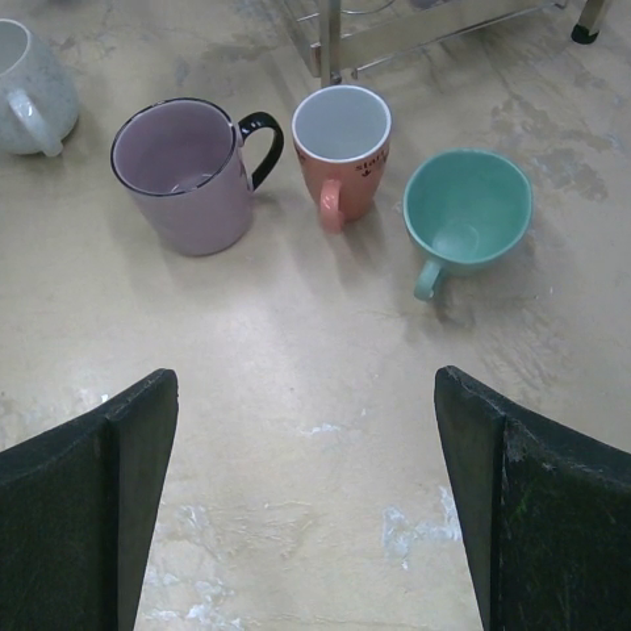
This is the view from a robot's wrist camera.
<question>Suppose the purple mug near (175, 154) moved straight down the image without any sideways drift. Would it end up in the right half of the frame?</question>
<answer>No.</answer>
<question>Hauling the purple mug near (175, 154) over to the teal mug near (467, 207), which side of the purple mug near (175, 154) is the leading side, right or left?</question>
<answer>Right.</answer>
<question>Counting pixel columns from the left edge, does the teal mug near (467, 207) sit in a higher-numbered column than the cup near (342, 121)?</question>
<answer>Yes.</answer>
